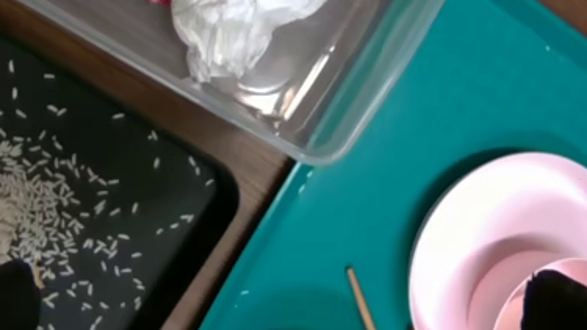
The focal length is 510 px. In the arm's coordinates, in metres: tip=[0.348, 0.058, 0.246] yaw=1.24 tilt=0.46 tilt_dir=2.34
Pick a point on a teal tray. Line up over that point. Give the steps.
Teal tray: at (509, 86)
Where the gripper would land: (199, 143)
Offset right in the image ≈ 0.235 m
Offset up in the image ≈ 0.040 m
Image right, in the arm's axes = (cos(yaw), sin(yaw)) = (cos(1.24), sin(1.24)) = (0.325, 0.946)
Image up, in the arm's axes = (-sin(yaw), cos(yaw)) = (-0.946, 0.325)
Move = offset right × image right + offset up × image up = 0.235 × (0.325, 0.946) + 0.040 × (-0.946, 0.325) = (0.039, 0.235) m
New position = tip + move = (0.348, 0.058) + (0.039, 0.235) = (0.387, 0.293) m
Distance to move = √(0.039² + 0.235²) = 0.238 m
Lined up to begin with (within 0.02 m)? 0.238 ≥ 0.02, so no
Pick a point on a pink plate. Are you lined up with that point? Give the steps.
Pink plate: at (529, 204)
Where the gripper would land: (199, 143)
Offset right in the image ≈ 0.251 m
Offset up in the image ≈ -0.049 m
Image right, in the arm's axes = (cos(yaw), sin(yaw)) = (cos(1.24), sin(1.24)) = (0.325, 0.946)
Image up, in the arm's axes = (-sin(yaw), cos(yaw)) = (-0.946, 0.325)
Move = offset right × image right + offset up × image up = 0.251 × (0.325, 0.946) + (-0.049) × (-0.946, 0.325) = (0.128, 0.222) m
New position = tip + move = (0.348, 0.058) + (0.128, 0.222) = (0.476, 0.280) m
Distance to move = √(0.128² + 0.222²) = 0.256 m
Lined up (within 0.02 m)? 0.256 ≥ 0.02, so no
